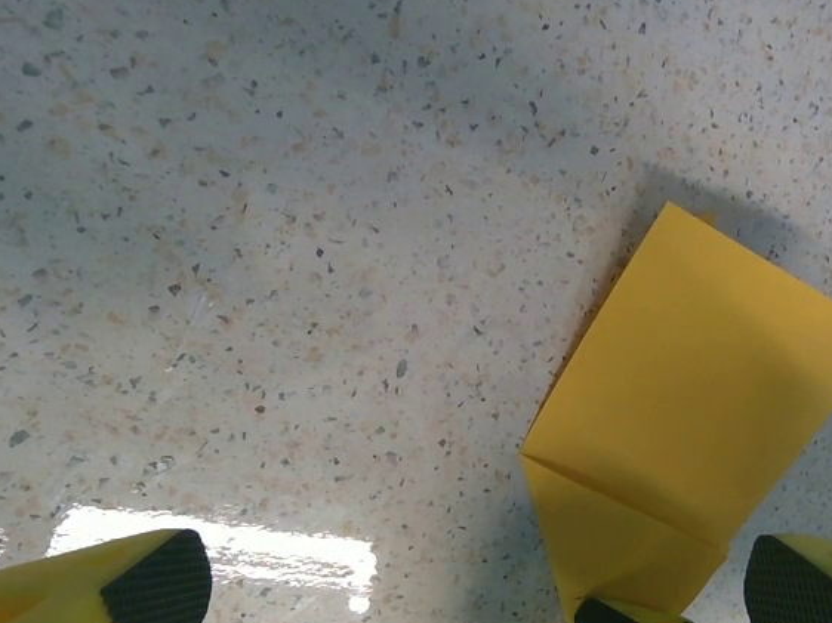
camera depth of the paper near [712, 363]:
20 cm.
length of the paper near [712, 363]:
15 cm.
